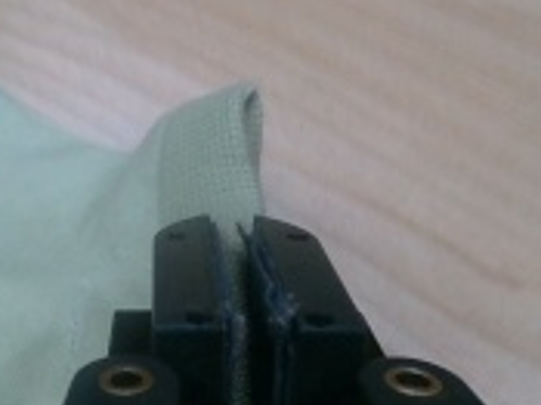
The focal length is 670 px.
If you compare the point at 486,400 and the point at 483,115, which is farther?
the point at 483,115

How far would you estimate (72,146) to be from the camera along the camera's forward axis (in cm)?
16.9

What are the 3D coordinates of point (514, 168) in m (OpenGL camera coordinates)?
(0.061, 0.008, -0.185)

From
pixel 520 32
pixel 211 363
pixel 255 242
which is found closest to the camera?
pixel 211 363

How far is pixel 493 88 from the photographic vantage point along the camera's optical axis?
199 mm

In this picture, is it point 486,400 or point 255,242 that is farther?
point 486,400

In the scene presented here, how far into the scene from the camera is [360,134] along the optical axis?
186 mm

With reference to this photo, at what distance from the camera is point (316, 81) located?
0.638 ft

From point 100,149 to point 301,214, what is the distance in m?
0.054

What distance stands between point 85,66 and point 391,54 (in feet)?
0.287

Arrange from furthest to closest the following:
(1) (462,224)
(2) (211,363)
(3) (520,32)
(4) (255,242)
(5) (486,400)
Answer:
(3) (520,32), (1) (462,224), (5) (486,400), (4) (255,242), (2) (211,363)

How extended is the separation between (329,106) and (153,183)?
2.71 inches

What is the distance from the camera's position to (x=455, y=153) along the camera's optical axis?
186 mm

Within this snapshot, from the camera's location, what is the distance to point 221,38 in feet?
0.656

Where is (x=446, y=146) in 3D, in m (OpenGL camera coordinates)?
(0.045, 0.014, -0.187)

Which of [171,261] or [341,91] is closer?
[171,261]

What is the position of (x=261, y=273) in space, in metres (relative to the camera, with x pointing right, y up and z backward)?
(-0.001, -0.009, -0.089)

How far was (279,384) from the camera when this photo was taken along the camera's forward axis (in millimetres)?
77

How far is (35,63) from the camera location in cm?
18.8

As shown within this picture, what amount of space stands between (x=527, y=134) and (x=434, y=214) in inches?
1.49

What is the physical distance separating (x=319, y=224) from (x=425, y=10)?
83 mm

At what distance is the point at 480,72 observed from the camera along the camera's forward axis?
0.663 feet

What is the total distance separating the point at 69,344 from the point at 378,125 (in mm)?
105
